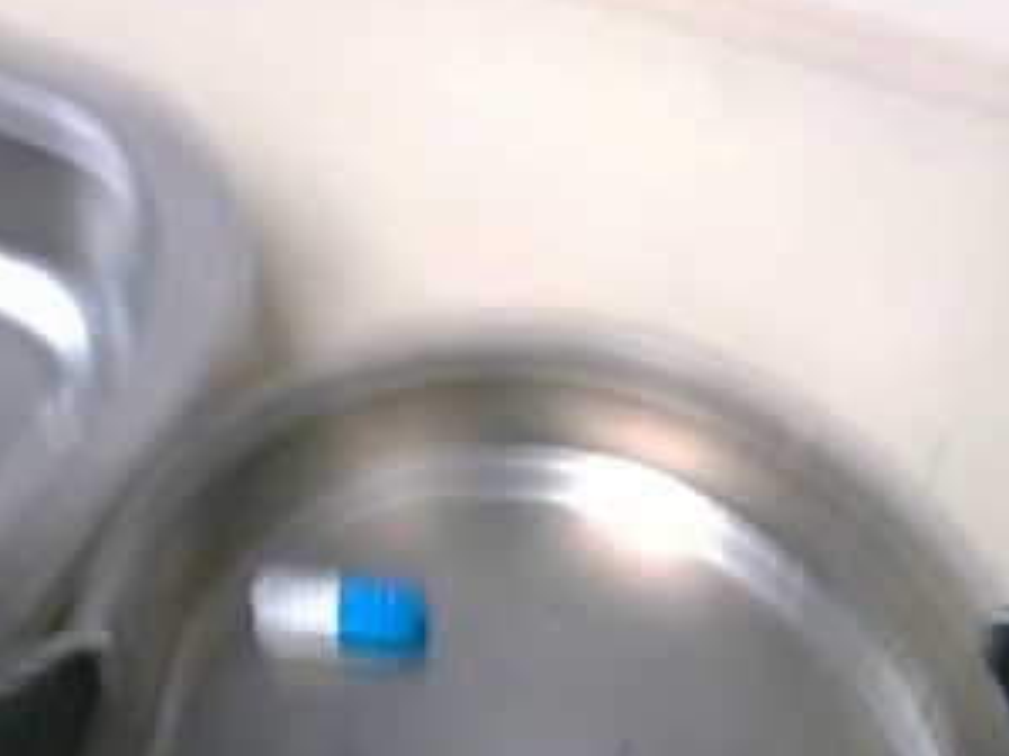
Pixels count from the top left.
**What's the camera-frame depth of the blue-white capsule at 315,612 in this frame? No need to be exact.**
Approx. 17 centimeters.

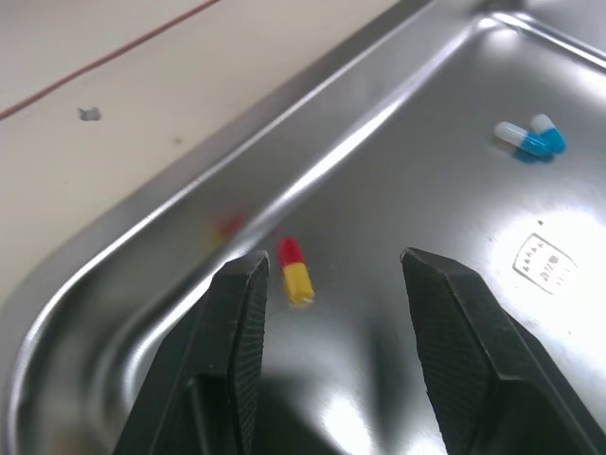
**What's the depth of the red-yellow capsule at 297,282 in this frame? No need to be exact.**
Approx. 12 centimeters.

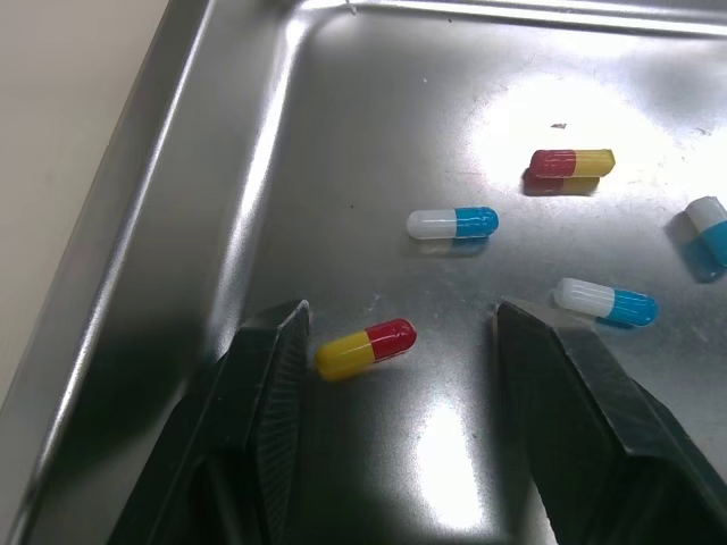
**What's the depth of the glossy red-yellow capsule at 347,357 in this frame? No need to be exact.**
Approx. 9 centimeters.

